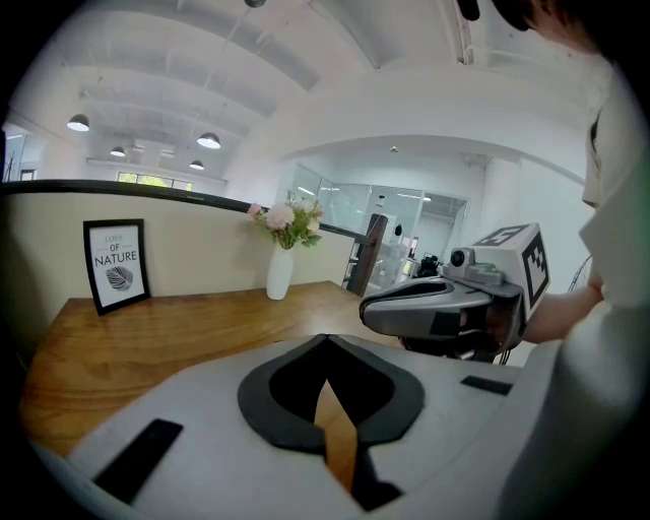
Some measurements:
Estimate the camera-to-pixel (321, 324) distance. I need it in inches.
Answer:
Approx. 16.7 inches
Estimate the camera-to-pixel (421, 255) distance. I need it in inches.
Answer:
Approx. 150.6 inches
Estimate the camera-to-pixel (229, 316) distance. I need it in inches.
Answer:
Approx. 13.4 inches
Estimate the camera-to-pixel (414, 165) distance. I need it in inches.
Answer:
Approx. 104.6 inches
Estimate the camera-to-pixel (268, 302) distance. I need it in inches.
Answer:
Approx. 18.2 inches
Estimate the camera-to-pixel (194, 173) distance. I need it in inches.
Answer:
Approx. 147.6 inches
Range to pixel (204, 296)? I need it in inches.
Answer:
Approx. 15.0 inches
